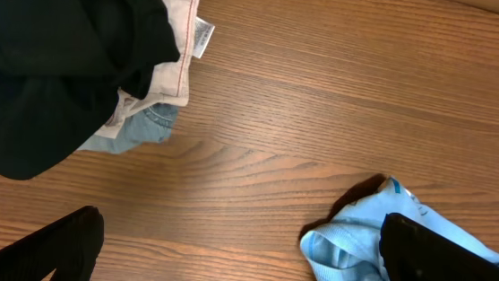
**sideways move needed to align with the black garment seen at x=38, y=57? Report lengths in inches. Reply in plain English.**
To line the gripper up with the black garment seen at x=38, y=57, it needs to move 5.2 inches to the left.

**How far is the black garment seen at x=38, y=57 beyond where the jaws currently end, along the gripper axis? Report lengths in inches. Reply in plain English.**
Only counting the approach direction, the black garment seen at x=38, y=57 is forward of the fingertip plane by 4.5 inches.

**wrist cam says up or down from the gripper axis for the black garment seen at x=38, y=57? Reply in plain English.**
Pointing the TCP at the black garment seen at x=38, y=57 means moving it in the image up.

